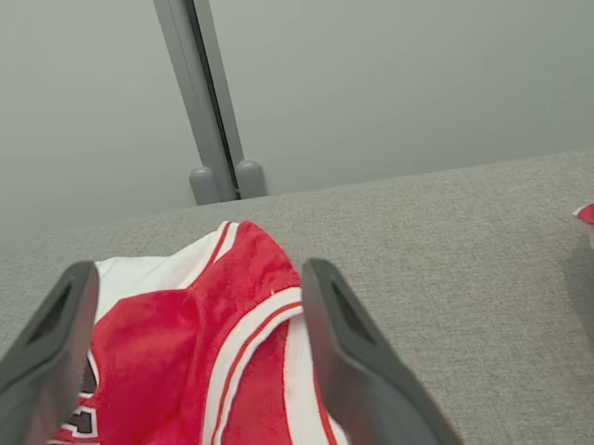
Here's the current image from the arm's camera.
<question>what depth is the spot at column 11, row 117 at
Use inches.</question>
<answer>About 26.0 inches.</answer>
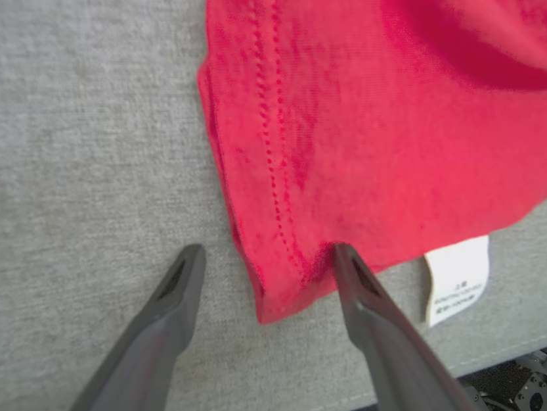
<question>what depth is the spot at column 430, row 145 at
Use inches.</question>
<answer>About 4.3 inches.</answer>
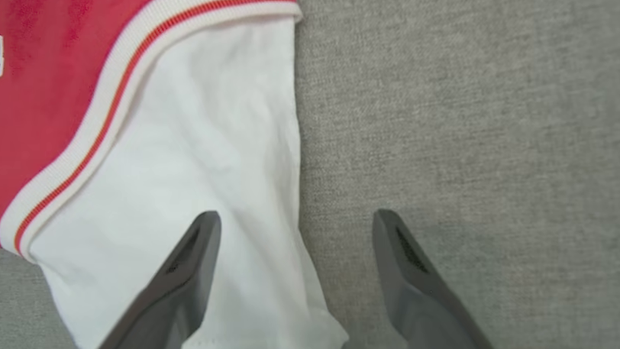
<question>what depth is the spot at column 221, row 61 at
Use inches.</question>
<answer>About 4.6 inches.</answer>
